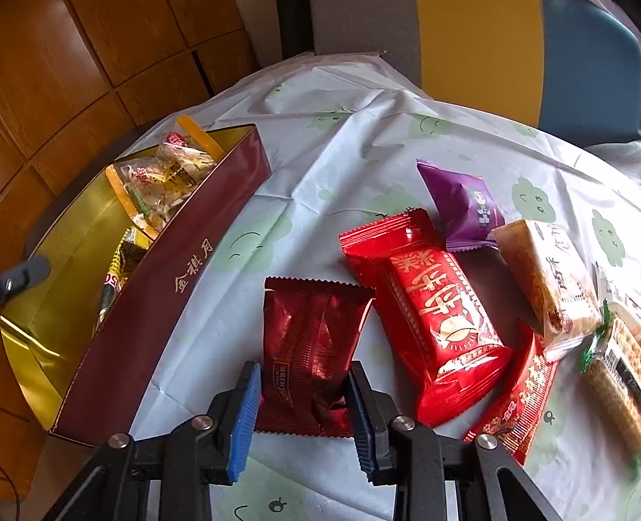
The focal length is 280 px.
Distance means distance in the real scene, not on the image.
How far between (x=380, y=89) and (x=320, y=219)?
0.310m

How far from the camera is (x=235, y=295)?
0.176 meters

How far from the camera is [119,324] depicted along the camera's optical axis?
118 mm

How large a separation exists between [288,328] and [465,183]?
135 millimetres

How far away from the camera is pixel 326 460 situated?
103mm

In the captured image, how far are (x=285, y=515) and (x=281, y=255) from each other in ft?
0.514

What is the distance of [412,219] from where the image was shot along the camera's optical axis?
0.558 ft

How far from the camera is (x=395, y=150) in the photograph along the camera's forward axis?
24.3 centimetres

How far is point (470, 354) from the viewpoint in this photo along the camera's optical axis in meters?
0.111

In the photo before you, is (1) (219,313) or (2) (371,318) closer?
(2) (371,318)

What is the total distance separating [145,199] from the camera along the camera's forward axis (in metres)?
0.189

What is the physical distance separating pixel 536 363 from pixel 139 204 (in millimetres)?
278

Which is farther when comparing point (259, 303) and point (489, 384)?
point (259, 303)

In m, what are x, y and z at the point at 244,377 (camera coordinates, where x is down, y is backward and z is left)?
(0.043, -0.097, 0.029)

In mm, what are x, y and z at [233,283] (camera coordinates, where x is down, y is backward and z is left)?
(15, -182, 57)

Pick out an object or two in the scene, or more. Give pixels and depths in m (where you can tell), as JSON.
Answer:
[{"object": "purple packet", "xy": [464, 208], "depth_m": 0.148}, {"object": "tan bar", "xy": [547, 277]}, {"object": "green-edged cracker pack", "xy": [621, 374]}, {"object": "dark red foil packet", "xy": [310, 342], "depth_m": 0.110}, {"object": "bright red packet", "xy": [432, 314], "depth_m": 0.125}]

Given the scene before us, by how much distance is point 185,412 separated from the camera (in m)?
0.130

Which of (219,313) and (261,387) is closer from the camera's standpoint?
(261,387)
